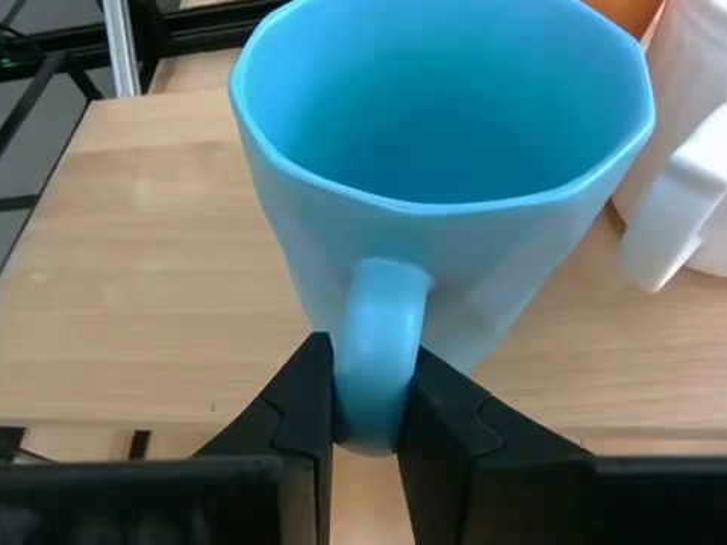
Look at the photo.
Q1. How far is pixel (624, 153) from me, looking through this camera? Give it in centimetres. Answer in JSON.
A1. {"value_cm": 9.1}

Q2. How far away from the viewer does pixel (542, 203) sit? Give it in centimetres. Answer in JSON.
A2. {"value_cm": 8.4}

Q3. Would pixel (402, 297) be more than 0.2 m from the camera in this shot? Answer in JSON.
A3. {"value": false}

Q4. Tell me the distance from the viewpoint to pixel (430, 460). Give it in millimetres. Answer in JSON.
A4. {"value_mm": 78}

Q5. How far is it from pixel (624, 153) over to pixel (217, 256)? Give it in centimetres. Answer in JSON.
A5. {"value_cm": 16.6}

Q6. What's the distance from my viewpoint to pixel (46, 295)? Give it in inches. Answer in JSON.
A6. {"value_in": 8.2}

